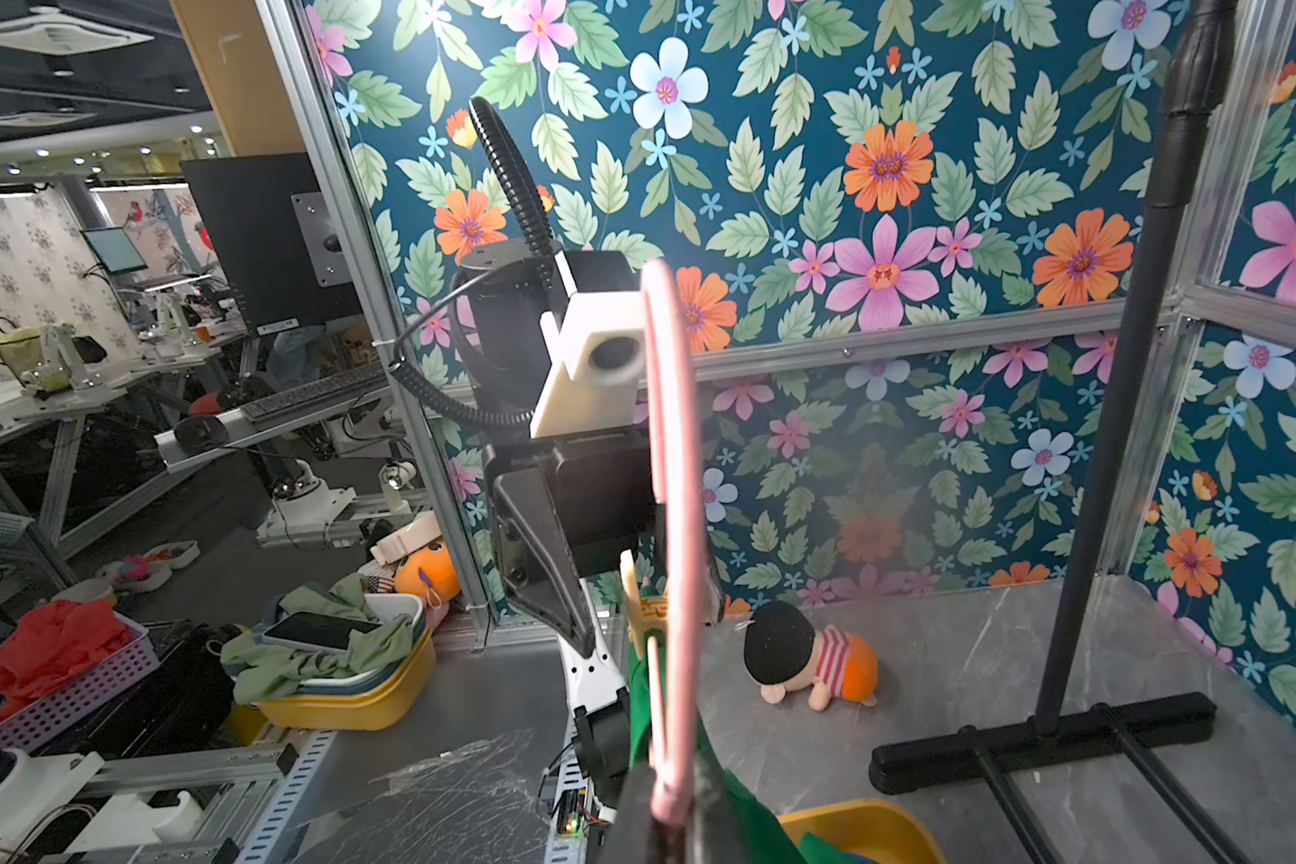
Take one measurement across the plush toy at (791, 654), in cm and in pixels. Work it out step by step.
Actual size ≈ 17.1 cm
Edges: (744, 647), (878, 669)
Size in pixels = sqrt((878 - 744)^2 + (669 - 647)^2) = 136 px
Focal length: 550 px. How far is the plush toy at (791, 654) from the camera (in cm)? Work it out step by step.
Depth = focal length * actual size / size in pixels = 550 * 17.1 / 136 = 69.2 cm
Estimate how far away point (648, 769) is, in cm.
9.2
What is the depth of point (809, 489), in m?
0.874
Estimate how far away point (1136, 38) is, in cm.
59.7
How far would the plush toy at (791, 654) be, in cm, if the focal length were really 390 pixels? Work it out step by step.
Depth = focal length * actual size / size in pixels = 390 * 17.1 / 136 = 49.0 cm
